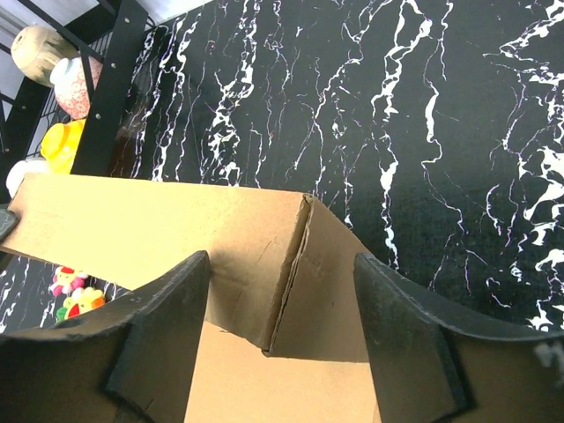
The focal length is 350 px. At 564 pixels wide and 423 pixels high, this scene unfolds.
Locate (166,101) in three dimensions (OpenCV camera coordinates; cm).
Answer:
(-18.5, -17.5, 53.1)

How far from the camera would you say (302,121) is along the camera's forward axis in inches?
15.06

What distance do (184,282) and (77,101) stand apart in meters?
0.592

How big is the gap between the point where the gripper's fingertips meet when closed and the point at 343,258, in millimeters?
37

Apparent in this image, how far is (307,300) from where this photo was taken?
0.473 ft

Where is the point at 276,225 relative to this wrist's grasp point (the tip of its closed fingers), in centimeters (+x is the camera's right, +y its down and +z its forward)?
(-0.2, -1.5, -1.1)

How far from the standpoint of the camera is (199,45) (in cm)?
53.5

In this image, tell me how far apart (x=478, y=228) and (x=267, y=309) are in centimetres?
20.5

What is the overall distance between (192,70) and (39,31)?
33.4 centimetres

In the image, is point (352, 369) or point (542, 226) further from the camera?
point (352, 369)

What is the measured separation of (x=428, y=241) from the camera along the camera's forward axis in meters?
0.277

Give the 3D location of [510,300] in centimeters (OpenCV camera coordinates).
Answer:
(15.6, 6.0, 23.7)

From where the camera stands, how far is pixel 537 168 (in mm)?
255

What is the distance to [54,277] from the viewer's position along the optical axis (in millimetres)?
530

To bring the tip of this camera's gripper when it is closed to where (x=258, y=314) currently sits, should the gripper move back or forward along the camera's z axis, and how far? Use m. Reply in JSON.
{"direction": "back", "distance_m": 0.020}

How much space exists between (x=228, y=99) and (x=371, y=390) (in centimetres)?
37.6

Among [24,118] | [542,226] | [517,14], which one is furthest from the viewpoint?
[24,118]

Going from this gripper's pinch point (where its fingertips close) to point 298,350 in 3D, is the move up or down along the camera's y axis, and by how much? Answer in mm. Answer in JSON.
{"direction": "down", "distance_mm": 37}

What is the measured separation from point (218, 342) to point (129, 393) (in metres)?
0.282

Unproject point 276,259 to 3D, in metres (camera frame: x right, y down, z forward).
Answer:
(-0.004, 0.017, 0.133)

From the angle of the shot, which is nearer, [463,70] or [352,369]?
[352,369]

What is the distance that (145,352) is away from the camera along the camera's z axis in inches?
3.21

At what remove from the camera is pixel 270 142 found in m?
0.396

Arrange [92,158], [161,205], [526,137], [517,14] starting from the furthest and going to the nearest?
1. [92,158]
2. [517,14]
3. [526,137]
4. [161,205]

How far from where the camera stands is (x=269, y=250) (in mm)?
136

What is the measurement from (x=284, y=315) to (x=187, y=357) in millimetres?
37
